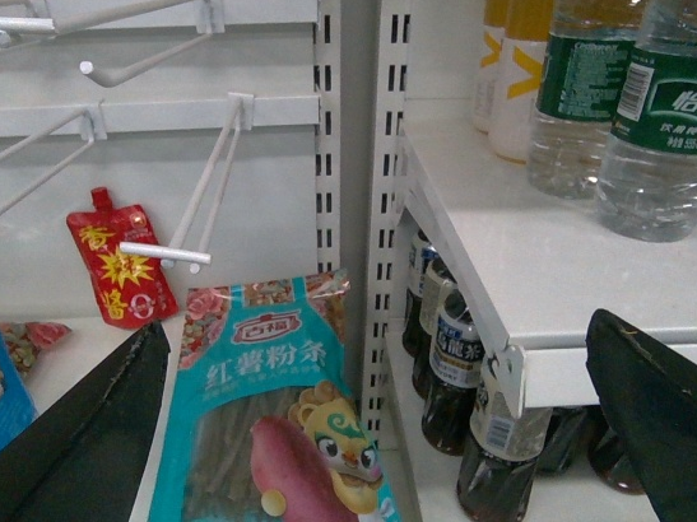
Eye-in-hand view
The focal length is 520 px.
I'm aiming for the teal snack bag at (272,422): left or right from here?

left

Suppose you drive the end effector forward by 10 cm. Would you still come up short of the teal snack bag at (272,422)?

yep

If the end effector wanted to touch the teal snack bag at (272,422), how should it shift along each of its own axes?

left 5.4 cm, then down 29.4 cm, then forward 21.9 cm

